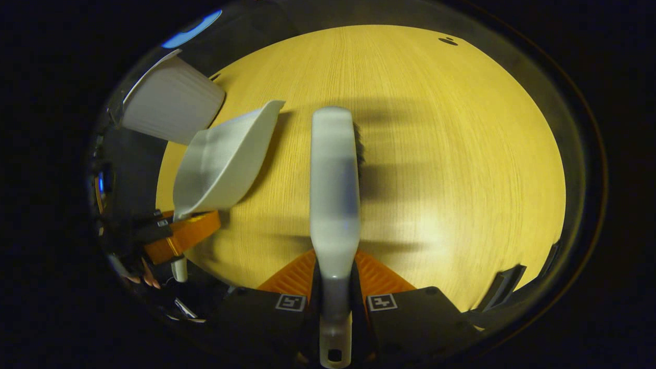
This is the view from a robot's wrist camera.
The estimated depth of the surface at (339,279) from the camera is 9.4 cm.
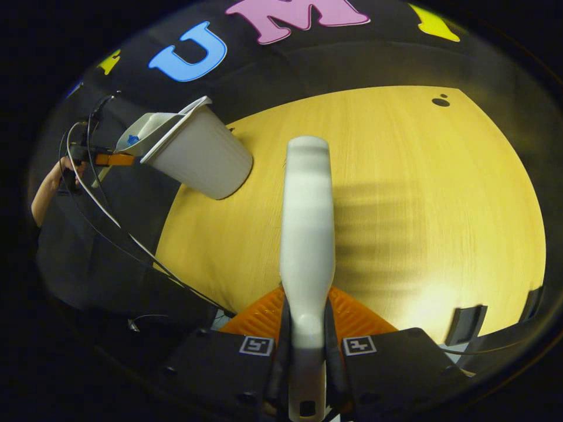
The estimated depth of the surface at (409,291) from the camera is 16.9 cm.
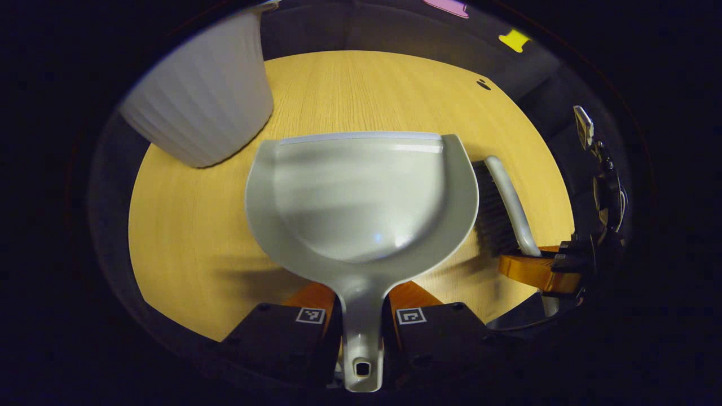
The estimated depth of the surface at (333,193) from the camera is 14.5 cm.
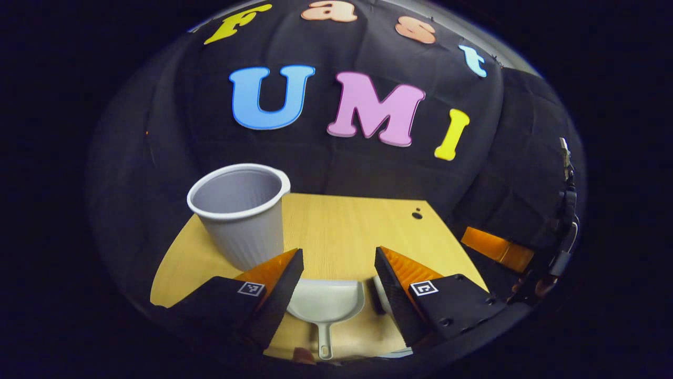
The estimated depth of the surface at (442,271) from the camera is 37.7 cm.
